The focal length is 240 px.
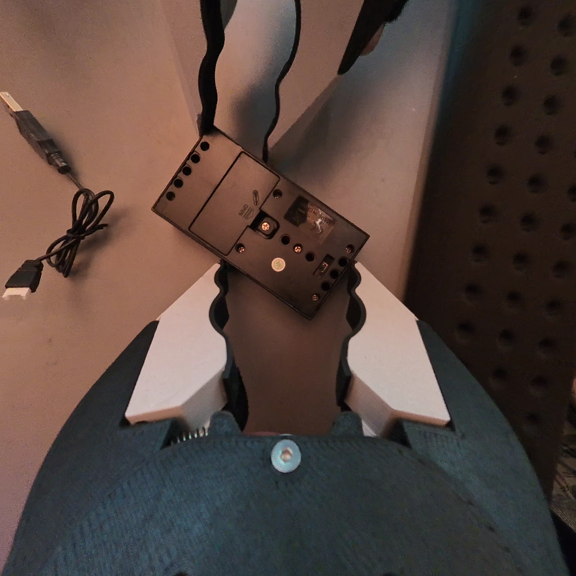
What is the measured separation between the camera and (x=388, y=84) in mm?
152

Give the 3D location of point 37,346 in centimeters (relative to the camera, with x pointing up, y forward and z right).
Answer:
(-3.8, 15.4, -15.9)

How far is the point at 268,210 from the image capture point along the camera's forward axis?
133 millimetres

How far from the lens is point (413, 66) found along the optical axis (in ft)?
0.498

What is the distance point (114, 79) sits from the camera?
15.2 centimetres

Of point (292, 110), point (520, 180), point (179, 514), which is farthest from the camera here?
point (520, 180)

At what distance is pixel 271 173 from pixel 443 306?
0.400 ft

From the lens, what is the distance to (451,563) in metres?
0.037

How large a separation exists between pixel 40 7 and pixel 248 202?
18.5 centimetres

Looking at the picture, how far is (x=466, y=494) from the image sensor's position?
0.151ft

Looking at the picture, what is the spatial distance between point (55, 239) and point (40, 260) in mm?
29

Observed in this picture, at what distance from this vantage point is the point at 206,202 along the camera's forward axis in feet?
0.438

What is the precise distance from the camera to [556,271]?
133mm

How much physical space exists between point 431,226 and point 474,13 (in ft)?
0.405

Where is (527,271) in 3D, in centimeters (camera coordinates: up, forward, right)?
(0.9, 13.3, 13.2)

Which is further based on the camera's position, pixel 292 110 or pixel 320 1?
pixel 292 110

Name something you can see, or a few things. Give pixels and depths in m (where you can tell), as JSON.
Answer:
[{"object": "coiled cable", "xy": [71, 230]}, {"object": "table", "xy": [93, 343], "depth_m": 0.154}, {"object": "black box", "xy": [258, 224], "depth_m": 0.136}]

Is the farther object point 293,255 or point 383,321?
point 293,255
